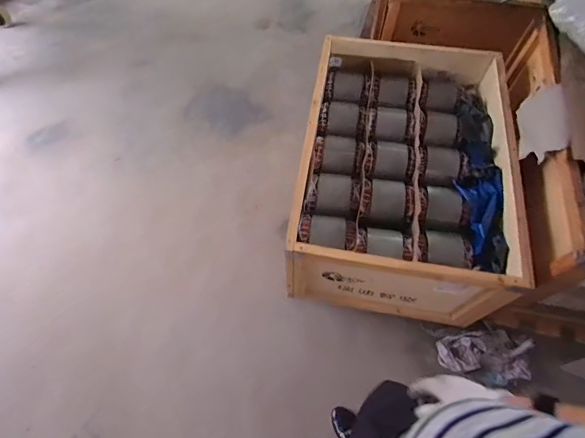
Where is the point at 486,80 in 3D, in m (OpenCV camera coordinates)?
(0.752, -0.539, 1.471)

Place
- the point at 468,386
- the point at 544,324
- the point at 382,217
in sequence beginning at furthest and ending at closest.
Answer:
the point at 544,324, the point at 382,217, the point at 468,386

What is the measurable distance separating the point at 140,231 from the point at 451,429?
1.874 meters

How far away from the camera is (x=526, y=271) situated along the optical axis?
1006mm

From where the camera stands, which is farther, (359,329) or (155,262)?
(155,262)

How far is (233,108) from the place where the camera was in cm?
200.0

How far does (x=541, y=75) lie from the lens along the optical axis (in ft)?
4.393

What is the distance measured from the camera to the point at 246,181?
1876 mm

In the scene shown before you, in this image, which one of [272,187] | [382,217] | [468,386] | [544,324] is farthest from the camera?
[272,187]

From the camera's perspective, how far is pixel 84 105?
2097 millimetres

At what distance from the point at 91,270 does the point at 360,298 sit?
131.6 cm

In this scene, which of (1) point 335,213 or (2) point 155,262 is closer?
(1) point 335,213

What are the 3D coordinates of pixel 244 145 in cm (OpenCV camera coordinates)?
(-25.3, -38.4, 194.6)

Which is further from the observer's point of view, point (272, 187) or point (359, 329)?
point (272, 187)

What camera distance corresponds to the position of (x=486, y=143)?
1329mm

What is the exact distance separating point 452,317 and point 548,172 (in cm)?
55.8

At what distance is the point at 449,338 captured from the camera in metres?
1.418

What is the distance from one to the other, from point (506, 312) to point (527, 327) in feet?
0.309

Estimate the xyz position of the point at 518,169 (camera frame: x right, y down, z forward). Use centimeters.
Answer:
(69.7, -15.4, 117.0)

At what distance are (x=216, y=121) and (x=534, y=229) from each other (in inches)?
60.21

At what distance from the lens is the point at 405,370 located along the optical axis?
4.547 ft

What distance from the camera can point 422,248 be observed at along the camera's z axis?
113.0cm

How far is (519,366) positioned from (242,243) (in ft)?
3.931
